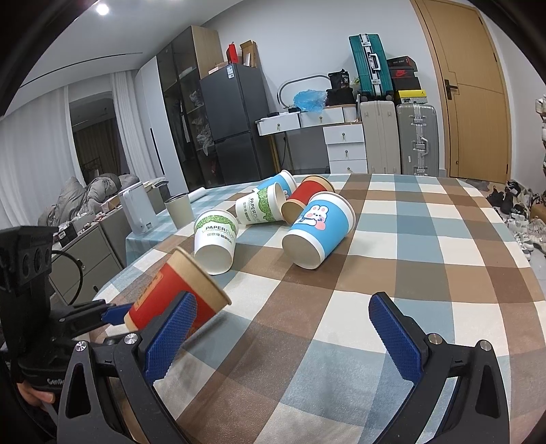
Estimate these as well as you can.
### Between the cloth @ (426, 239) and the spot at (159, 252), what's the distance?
About 19.7 in

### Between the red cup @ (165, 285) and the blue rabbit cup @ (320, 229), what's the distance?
About 7.0 in

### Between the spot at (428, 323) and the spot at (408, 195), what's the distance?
About 13.2 in

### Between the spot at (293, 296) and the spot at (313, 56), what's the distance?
About 110.0 in

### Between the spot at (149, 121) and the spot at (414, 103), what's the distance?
About 157.5 in

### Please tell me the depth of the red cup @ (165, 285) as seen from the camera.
About 5.9 in

